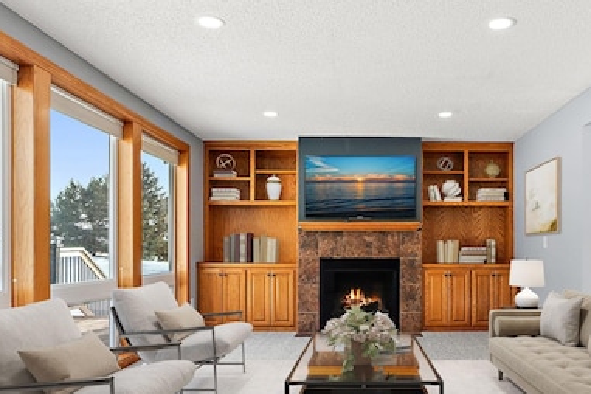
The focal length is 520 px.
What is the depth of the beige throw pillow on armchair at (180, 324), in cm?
399.9
